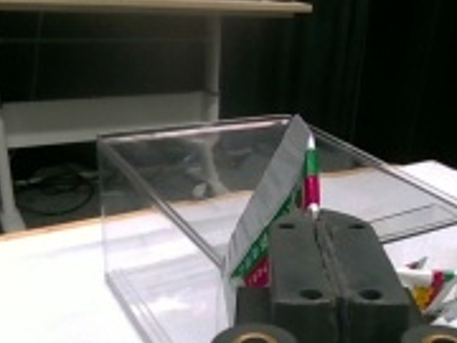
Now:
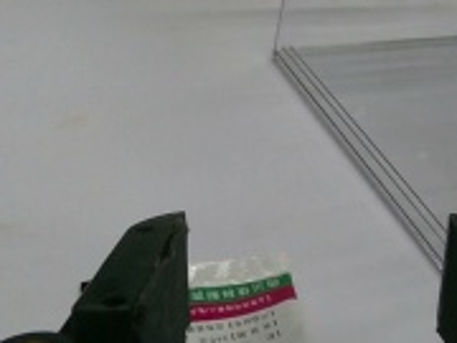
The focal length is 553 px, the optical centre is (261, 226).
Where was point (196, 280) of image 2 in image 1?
out of view
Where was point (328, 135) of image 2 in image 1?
[138, 333]
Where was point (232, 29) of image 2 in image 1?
[80, 259]
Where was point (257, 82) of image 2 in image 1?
[91, 299]
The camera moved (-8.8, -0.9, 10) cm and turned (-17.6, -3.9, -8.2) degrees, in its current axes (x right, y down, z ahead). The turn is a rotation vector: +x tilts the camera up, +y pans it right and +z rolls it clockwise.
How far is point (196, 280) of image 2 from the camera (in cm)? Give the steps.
Same point in image 1: out of view, so can't triangulate
Estimated depth ≈ 19.2 cm
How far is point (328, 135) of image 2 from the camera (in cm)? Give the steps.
Same point in image 1: (138, 333)
Lens distortion: small
With the camera's turn undone = (138, 333) rotated by (17.6, 3.9, 8.2) degrees = (176, 146)
Shift in x = 176 - 328 = -152 px
Pixels from centre = 176 - 261 = -85 px
Depth = (focal length · move right - pixels from centre · move ahead) / shift = (553 · (-8.8) - (-85) · 10) / (-152) = (-4866.4 - (-850)) / (-152) = -4016.4 / (-152) = 26.4 cm
